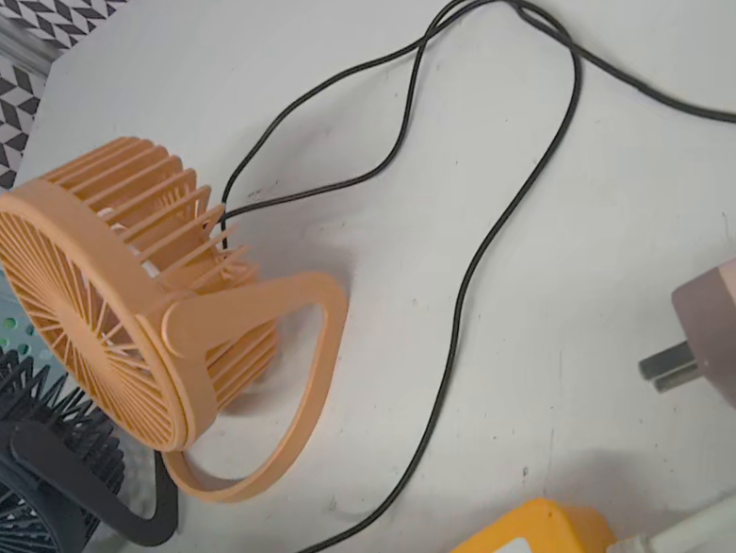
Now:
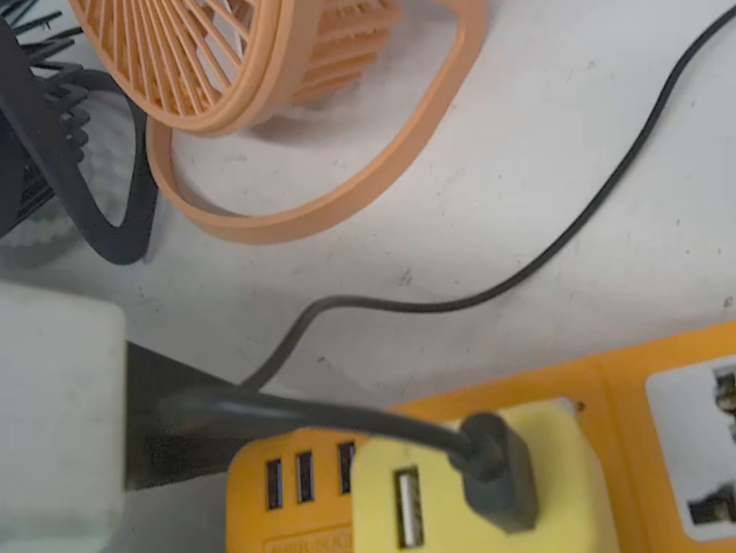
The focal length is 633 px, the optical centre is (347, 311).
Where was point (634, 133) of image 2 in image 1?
[448, 350]
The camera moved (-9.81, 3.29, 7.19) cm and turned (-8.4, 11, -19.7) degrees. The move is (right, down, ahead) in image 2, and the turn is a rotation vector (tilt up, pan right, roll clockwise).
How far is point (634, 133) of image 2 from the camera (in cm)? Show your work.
Match in image 1: (448, 350)
Lens distortion: small, but non-square pixels can throw off triangulation
Estimated depth ≈ 19.7 cm
